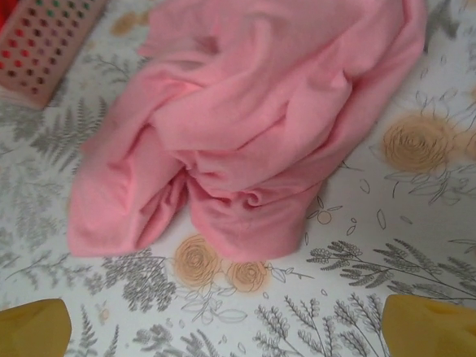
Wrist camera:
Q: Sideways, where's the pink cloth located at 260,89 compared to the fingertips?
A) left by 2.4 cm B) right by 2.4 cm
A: B) right by 2.4 cm
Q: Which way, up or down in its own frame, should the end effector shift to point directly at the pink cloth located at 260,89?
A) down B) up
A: B) up
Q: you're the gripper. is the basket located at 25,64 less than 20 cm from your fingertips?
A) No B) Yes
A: A) No
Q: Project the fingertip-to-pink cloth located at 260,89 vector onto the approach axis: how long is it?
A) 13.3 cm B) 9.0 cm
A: A) 13.3 cm
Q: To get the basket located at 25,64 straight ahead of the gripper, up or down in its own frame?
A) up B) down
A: A) up
